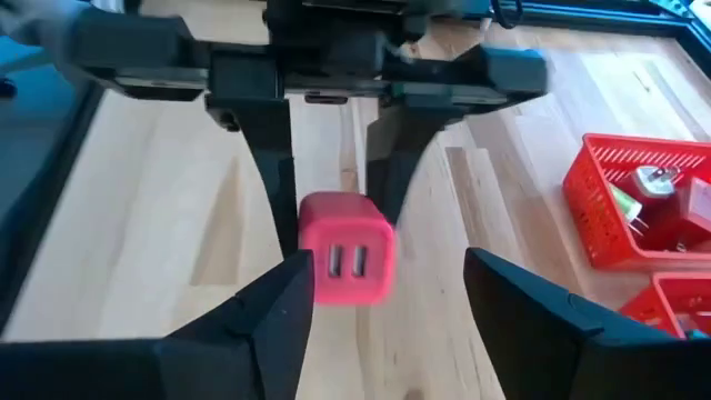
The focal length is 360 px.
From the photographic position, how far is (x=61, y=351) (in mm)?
35

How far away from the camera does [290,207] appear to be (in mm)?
147

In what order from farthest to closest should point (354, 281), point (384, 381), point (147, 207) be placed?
point (147, 207) → point (384, 381) → point (354, 281)

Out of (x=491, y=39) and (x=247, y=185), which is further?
(x=491, y=39)

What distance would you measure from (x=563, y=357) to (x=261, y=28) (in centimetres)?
43.3

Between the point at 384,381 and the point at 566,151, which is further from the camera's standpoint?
the point at 566,151

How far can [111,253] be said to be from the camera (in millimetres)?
252

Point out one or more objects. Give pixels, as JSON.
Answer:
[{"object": "red basket", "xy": [622, 206]}]

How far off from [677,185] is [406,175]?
0.338 m

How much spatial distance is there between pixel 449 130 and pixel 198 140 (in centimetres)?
23.8

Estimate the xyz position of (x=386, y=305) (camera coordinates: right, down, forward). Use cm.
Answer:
(1.7, 7.7, 26.1)

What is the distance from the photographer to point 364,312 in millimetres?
256

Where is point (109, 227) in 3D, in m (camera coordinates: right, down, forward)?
(-0.186, 0.021, 0.262)

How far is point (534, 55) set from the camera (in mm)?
153

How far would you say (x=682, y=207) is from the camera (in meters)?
0.292

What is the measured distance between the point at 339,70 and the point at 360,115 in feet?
0.734

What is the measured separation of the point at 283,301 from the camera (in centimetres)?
7.4

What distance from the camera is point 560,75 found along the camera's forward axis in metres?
0.442
